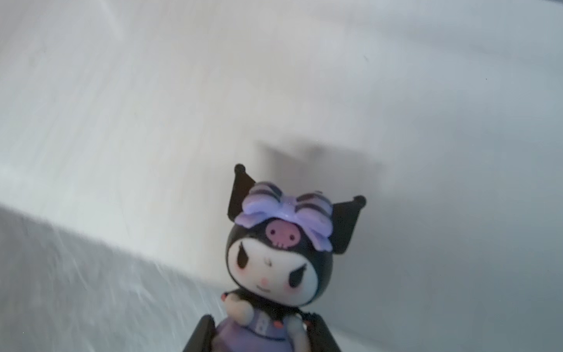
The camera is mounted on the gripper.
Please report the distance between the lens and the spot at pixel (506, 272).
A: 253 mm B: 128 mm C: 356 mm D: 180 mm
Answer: B
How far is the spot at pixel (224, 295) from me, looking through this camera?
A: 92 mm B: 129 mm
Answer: A
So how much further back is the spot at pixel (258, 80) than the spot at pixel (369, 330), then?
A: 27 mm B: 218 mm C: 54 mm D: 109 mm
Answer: A
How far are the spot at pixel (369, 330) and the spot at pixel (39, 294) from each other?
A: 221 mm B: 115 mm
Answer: A
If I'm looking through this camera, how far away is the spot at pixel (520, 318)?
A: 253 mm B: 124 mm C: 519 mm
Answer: B
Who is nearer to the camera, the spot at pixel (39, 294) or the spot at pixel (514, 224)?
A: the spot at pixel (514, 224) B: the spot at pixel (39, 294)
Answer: A
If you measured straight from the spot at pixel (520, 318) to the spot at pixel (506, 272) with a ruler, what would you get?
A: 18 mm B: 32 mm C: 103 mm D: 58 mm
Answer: A
